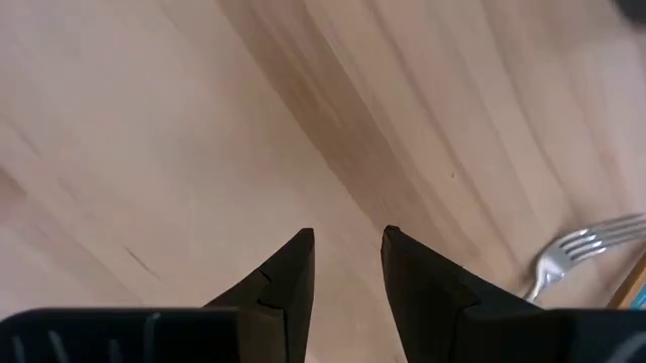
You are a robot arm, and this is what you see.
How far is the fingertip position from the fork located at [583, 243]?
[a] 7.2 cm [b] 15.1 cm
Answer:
b
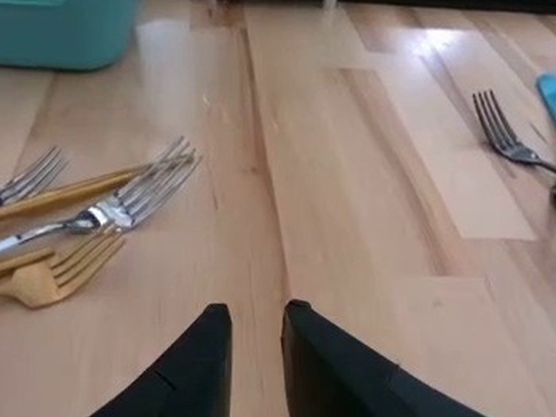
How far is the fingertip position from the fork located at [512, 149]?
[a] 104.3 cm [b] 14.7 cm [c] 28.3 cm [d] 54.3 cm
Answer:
c
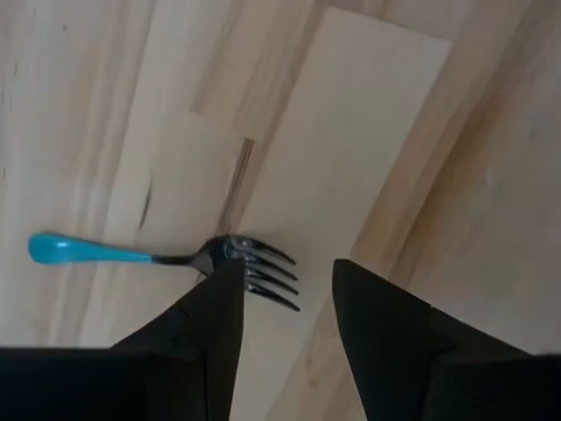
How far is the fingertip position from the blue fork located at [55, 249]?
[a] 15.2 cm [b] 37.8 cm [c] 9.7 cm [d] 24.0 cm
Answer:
a
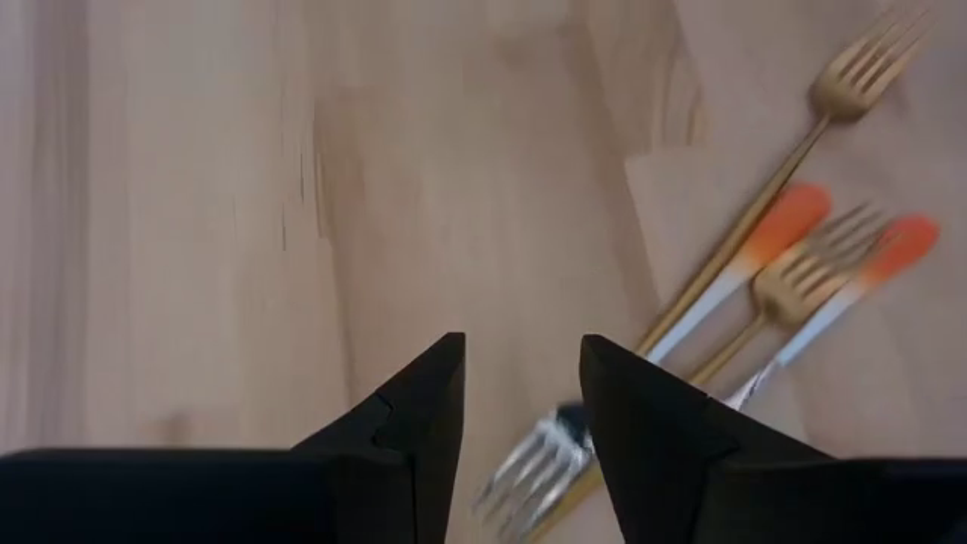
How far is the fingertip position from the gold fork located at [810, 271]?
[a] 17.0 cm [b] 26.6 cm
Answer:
a
